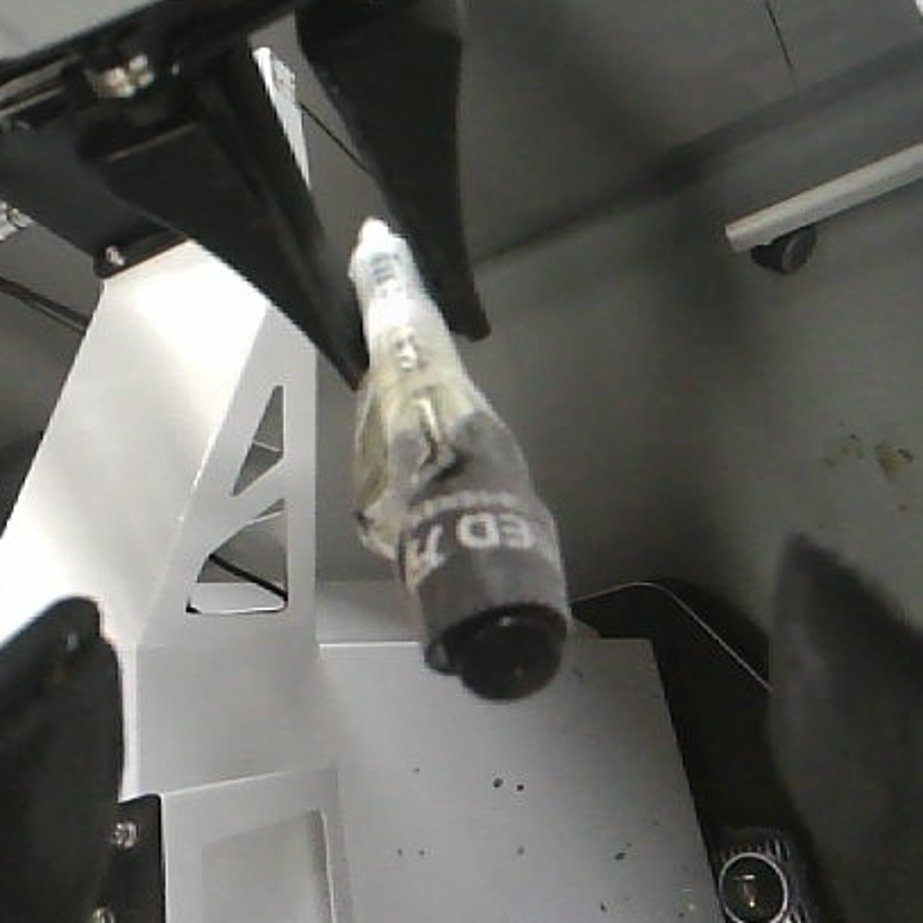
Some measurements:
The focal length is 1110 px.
A grasp on the cap requires a jaw opening of about 1.4 cm.
Depth-wise, of the cap and the white metal stand, the nearer is the cap.
